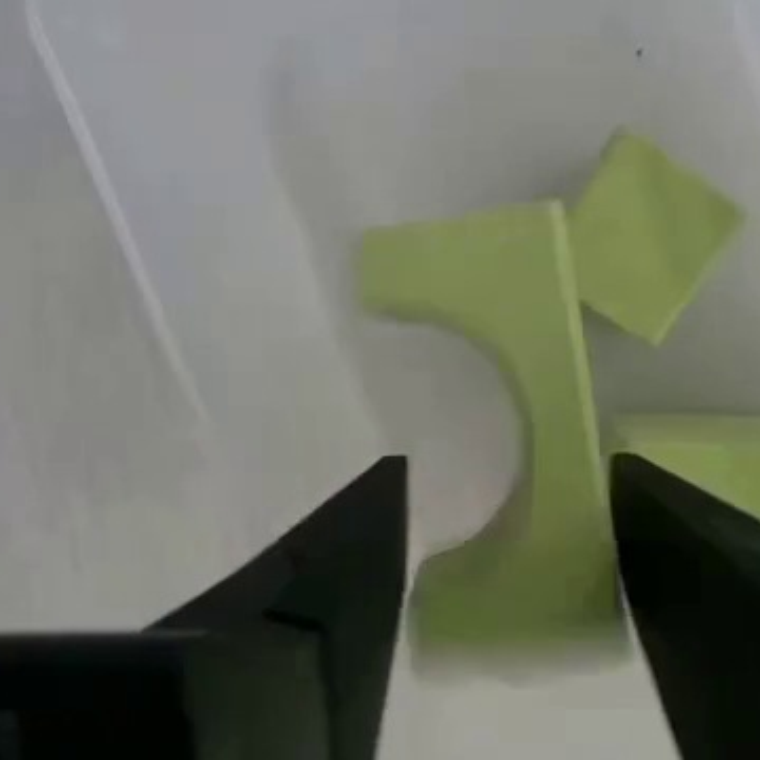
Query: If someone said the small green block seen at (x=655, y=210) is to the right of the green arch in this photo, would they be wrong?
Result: No.
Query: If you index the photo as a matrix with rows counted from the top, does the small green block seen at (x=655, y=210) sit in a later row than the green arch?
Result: No.
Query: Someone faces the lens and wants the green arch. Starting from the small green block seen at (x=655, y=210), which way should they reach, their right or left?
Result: Right.
